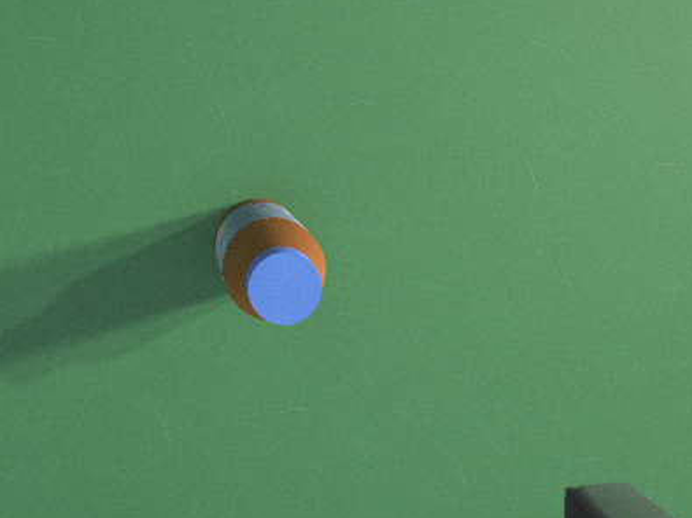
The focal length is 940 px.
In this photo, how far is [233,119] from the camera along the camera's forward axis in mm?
479

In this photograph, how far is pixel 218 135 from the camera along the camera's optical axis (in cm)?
47.9

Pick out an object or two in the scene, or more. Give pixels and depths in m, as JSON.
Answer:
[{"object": "bottle", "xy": [268, 261], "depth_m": 0.379}]

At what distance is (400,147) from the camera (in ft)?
1.635

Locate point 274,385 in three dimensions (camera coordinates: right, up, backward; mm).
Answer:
(-39, -68, -510)

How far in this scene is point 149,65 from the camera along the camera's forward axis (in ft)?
1.527

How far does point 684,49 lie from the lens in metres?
0.518

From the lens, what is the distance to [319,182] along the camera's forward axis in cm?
49.4

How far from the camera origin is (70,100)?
46.1 cm

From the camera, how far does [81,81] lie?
460 millimetres
